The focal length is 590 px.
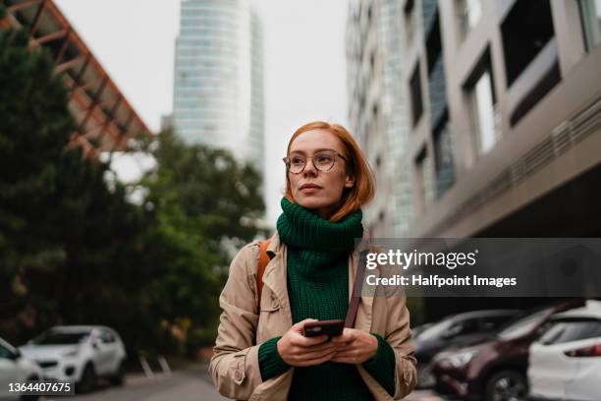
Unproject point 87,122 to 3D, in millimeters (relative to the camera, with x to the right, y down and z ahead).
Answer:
(-3009, -1105, 8398)

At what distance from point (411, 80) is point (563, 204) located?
9.75m

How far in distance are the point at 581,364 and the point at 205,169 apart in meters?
22.5

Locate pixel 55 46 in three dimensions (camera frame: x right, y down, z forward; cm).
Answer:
(-276, -173, 668)

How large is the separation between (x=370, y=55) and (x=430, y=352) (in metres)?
20.6

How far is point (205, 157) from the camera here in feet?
88.2

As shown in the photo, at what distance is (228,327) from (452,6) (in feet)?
43.0

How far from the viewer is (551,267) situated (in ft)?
11.2

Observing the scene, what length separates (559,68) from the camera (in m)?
8.09

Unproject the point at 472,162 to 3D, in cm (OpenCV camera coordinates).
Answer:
(358, -79, 1234)

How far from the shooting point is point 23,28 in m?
6.29

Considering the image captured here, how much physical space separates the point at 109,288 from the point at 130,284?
55.3 inches

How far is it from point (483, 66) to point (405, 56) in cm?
624

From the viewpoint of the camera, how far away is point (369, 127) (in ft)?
98.8

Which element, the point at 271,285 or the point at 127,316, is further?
the point at 127,316

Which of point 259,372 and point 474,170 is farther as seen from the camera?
point 474,170

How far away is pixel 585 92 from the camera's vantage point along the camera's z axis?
6664 mm

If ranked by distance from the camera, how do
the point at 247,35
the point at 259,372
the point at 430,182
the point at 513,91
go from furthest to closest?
the point at 430,182 → the point at 513,91 → the point at 247,35 → the point at 259,372

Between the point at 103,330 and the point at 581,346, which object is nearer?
the point at 581,346

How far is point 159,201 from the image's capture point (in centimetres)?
1667

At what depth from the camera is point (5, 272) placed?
8.12 metres

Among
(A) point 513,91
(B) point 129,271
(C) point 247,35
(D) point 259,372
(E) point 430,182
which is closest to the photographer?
(D) point 259,372

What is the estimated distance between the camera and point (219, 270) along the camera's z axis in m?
21.0
